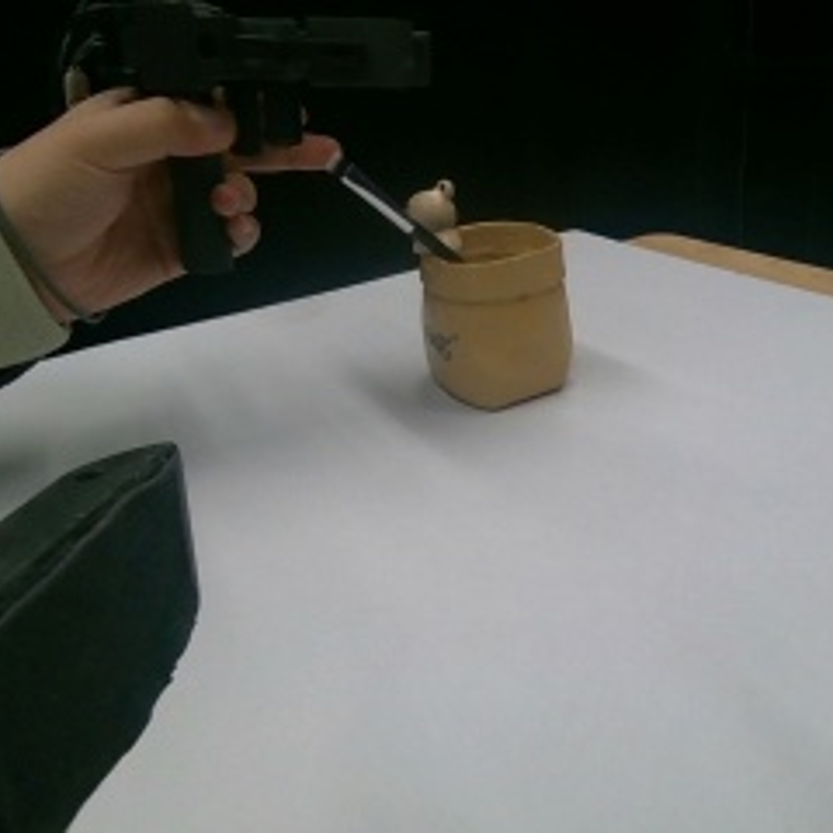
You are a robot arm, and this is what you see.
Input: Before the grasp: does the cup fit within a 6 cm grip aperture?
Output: No.
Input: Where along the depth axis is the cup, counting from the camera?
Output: Depth: 35.6 cm.
